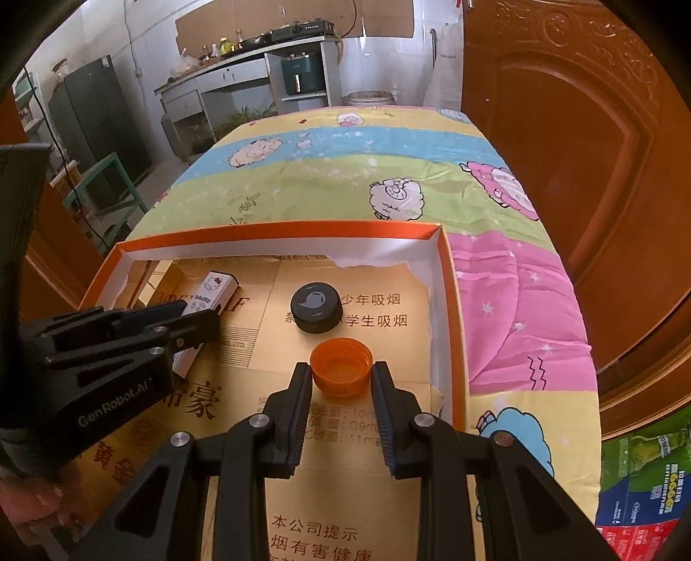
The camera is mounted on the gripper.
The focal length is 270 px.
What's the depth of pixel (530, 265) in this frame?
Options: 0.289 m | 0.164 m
0.164 m
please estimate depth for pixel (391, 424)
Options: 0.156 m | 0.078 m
0.078 m
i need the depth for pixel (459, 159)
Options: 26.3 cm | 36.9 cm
26.3 cm
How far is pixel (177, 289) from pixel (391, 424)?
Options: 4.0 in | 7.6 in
7.6 in
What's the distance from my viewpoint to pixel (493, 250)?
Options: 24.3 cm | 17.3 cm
17.3 cm
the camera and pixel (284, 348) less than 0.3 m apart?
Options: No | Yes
Yes
